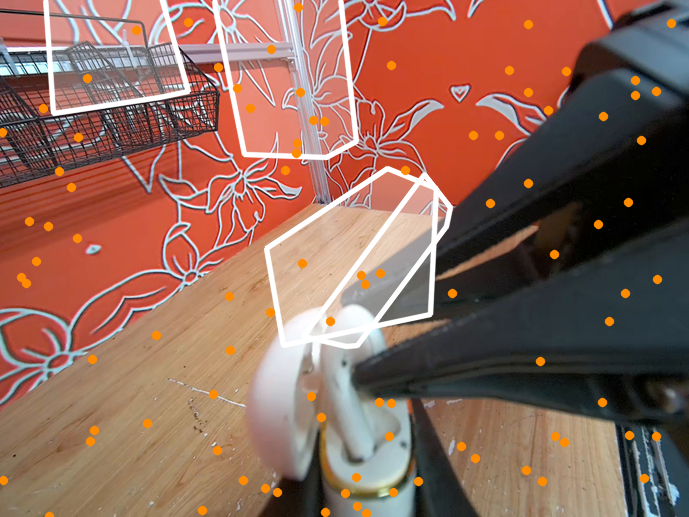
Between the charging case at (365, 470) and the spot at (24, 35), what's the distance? 24.9 in
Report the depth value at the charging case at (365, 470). 2.4 in
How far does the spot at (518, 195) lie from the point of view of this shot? 2.4 in
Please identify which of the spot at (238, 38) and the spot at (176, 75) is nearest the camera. The spot at (176, 75)
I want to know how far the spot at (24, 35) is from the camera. 15.9 in
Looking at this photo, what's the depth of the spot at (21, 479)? 13.8 in
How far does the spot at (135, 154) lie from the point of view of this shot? 21.4 in
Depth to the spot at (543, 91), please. 21.3 in
